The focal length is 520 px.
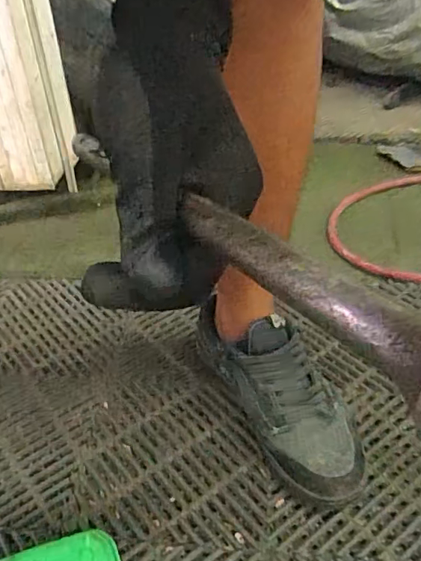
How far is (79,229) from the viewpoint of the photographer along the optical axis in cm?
94.0

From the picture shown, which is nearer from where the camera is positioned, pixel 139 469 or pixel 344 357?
pixel 139 469

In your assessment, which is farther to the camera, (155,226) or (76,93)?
(76,93)

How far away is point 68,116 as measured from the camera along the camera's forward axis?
99.8 cm

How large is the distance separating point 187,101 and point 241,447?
0.42 meters

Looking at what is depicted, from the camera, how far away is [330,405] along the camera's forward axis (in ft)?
1.73

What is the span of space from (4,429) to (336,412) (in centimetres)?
37.8

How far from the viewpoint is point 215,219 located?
187mm

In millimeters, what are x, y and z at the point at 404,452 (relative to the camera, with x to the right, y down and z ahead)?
(207, 187, 540)

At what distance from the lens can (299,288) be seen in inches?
5.59

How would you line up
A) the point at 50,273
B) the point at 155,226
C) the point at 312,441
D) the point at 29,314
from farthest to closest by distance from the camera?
the point at 50,273 > the point at 29,314 > the point at 312,441 > the point at 155,226

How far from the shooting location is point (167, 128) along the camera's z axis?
0.21 metres

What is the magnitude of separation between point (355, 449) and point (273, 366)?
0.376 feet

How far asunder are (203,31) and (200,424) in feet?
1.45

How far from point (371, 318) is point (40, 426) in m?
0.55

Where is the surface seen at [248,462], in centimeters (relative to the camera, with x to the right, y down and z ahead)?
(4.0, 19.7, 53.2)

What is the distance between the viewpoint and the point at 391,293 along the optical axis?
2.459ft

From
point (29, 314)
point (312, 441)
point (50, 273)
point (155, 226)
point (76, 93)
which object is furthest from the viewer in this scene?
point (76, 93)

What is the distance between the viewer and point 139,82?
8.25 inches

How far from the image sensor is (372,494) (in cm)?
49.8

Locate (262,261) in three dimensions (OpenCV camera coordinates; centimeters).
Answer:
(1.5, -0.5, 15.8)

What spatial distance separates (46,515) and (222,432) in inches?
8.05

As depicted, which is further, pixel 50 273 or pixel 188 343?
pixel 50 273
